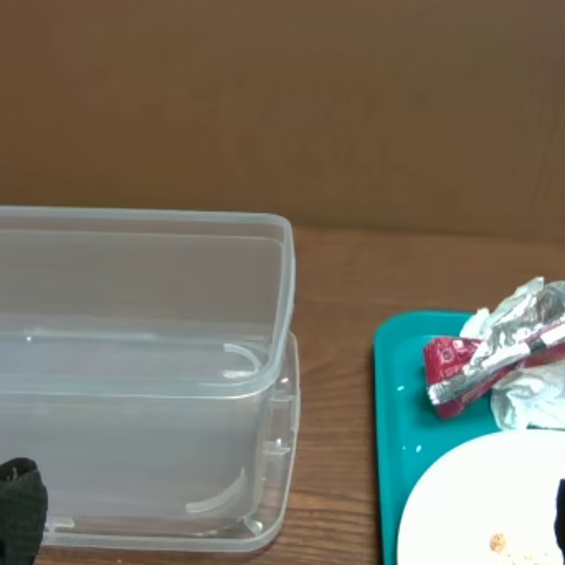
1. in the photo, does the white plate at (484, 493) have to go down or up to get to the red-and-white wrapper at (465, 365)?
Up
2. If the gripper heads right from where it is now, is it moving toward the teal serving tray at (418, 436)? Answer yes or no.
Yes
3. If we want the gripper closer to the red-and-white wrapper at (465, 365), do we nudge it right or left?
Right
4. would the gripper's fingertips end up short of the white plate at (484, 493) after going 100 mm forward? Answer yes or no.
Yes
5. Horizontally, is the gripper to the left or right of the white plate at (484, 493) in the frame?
Left
